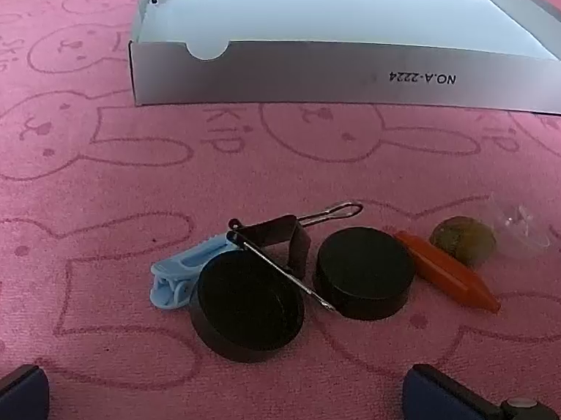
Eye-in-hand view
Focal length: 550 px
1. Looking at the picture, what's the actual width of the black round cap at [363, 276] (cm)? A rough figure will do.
3 cm
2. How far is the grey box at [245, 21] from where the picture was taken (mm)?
350 mm
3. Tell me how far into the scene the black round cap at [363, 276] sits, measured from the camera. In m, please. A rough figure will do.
0.18 m
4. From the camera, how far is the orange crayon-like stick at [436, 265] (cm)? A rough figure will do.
18 cm
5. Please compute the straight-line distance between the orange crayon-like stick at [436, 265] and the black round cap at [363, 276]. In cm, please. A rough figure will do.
3 cm
